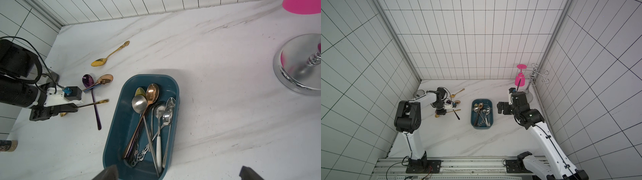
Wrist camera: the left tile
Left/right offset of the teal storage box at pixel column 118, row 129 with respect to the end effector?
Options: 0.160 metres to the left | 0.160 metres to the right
0.160 metres to the left
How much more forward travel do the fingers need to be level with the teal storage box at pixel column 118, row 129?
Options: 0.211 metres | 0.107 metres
0.211 metres
